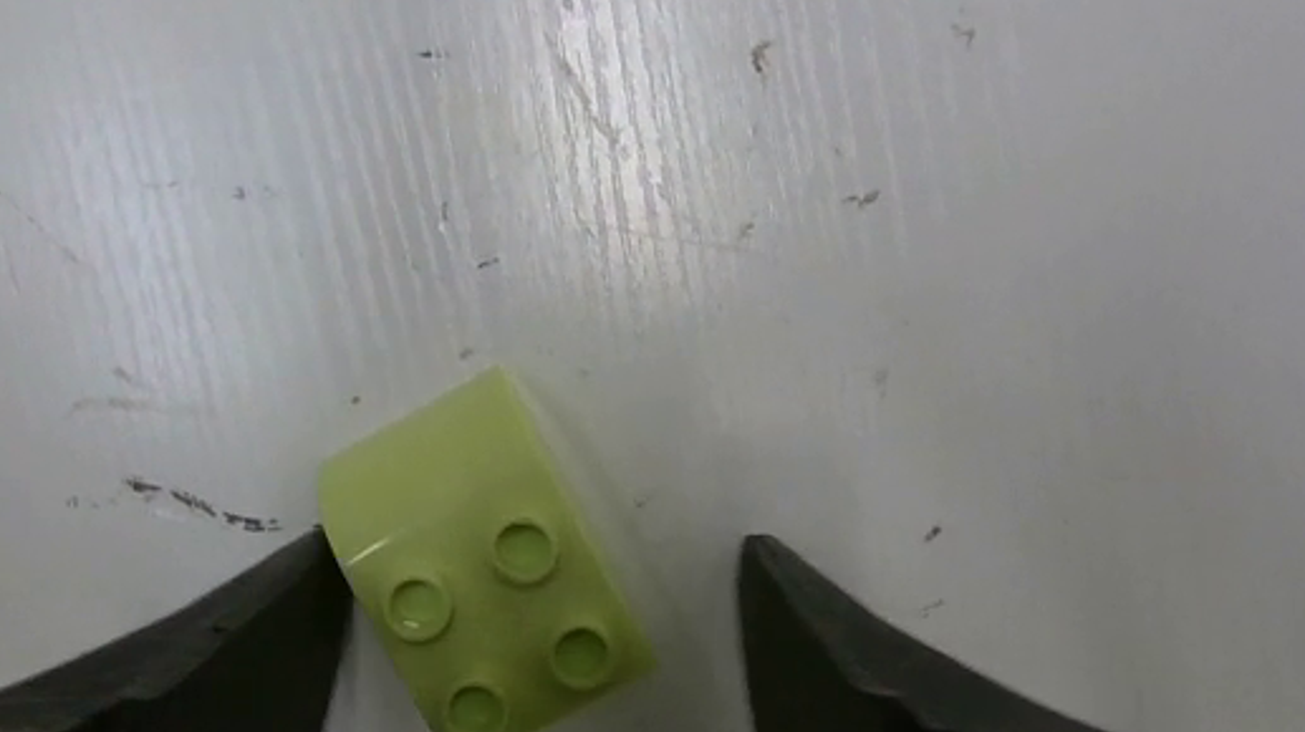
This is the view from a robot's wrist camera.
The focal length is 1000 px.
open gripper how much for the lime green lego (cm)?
2.8
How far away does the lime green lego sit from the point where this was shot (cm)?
12.4
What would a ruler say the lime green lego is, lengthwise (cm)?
4.5
